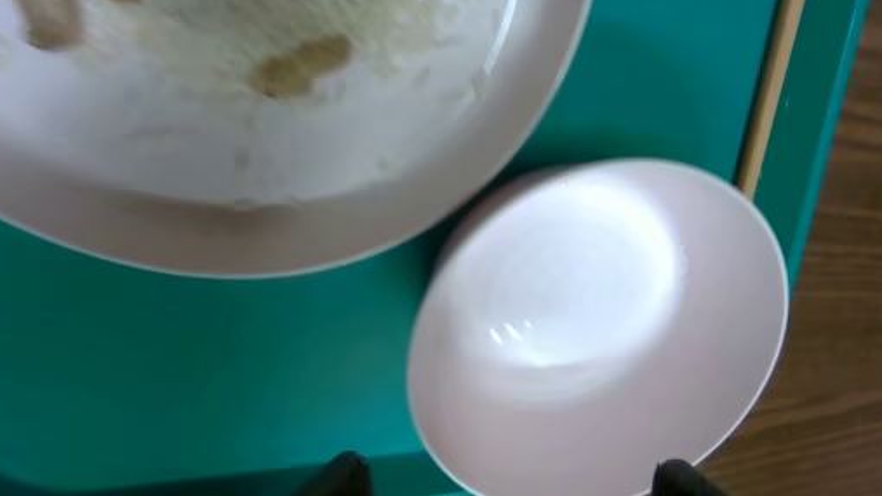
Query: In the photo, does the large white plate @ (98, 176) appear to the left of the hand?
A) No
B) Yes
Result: B)
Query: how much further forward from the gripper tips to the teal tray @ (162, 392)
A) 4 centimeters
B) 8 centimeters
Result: B)
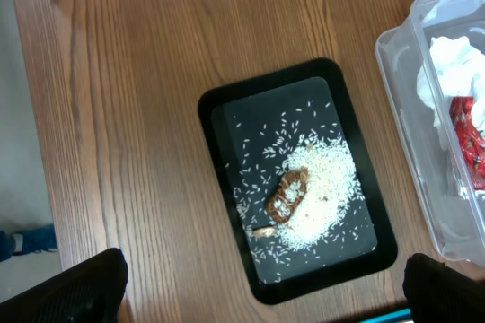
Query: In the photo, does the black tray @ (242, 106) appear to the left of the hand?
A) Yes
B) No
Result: A)
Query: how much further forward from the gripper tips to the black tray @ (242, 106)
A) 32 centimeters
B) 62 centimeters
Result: A)
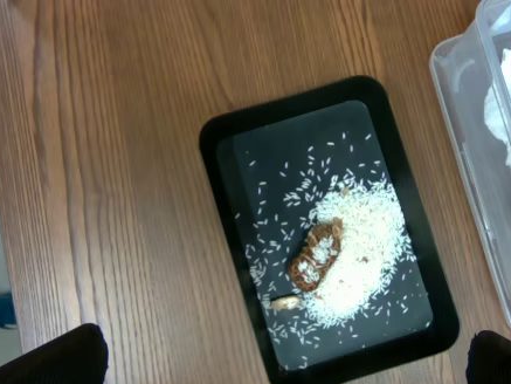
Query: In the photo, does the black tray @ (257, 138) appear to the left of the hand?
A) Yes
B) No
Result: A)
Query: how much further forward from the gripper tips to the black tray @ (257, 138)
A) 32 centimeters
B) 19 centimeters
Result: A)
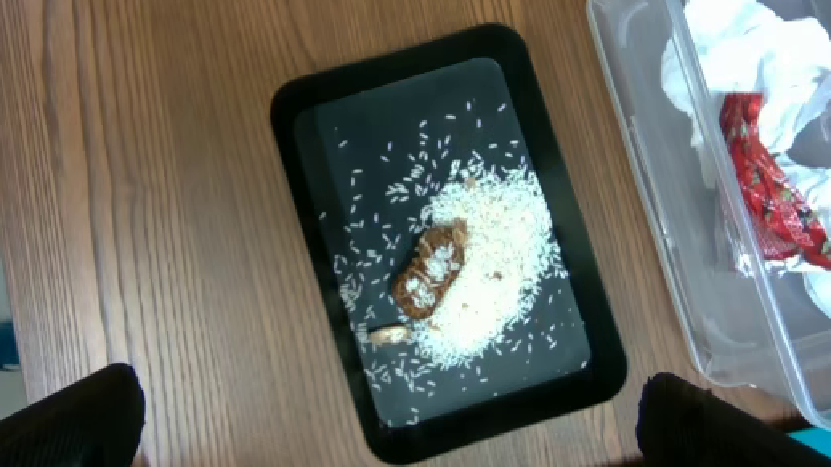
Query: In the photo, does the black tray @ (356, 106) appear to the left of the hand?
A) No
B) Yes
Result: B)
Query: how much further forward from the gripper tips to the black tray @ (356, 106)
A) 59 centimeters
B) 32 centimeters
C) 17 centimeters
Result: B)
